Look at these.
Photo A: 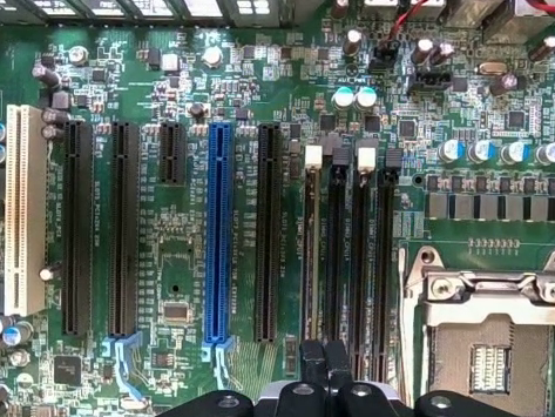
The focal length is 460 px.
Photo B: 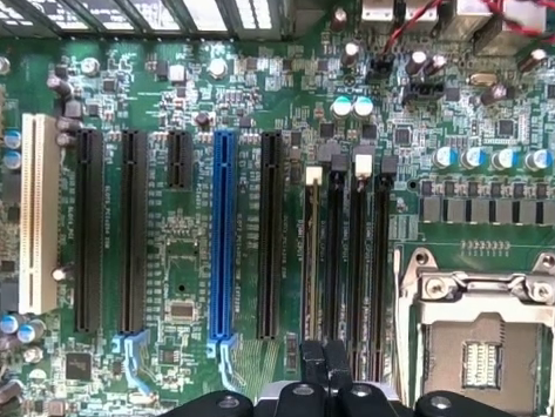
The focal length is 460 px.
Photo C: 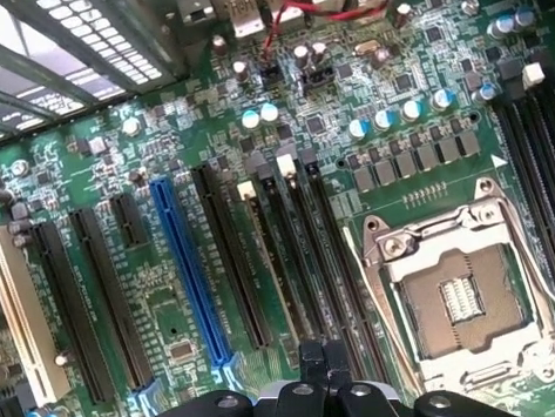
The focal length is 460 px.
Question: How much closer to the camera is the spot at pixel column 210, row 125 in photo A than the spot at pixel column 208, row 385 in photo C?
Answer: 0.031m

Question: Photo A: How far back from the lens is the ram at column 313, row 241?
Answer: Approx. 0.193m

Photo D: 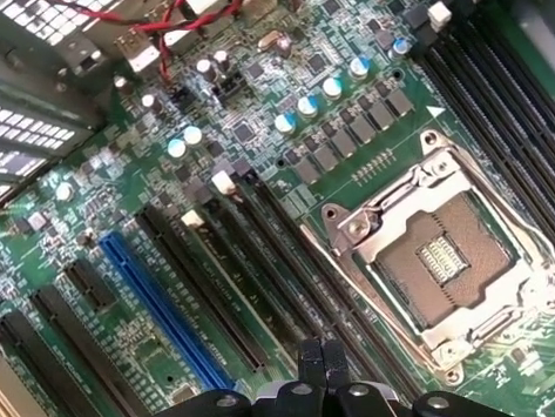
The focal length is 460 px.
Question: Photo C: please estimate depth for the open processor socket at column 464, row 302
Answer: Approx. 0.215m

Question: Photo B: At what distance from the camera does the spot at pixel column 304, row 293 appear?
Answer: Approx. 0.203m

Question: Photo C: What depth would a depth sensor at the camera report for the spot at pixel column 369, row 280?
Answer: Approx. 0.216m

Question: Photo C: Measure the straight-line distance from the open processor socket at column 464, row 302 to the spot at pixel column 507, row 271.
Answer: Approx. 0.025m

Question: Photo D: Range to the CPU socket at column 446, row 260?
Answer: Approx. 0.208m

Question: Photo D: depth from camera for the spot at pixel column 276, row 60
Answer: Approx. 0.213m

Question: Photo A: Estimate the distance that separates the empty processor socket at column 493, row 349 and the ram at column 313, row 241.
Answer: Approx. 0.088m

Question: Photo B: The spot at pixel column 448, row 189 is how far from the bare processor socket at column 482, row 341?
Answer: Approx. 0.069m

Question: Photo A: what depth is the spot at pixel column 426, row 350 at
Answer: Approx. 0.189m

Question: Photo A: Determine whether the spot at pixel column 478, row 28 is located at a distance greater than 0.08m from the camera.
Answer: Yes

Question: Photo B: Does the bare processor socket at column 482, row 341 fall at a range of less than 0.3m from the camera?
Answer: Yes

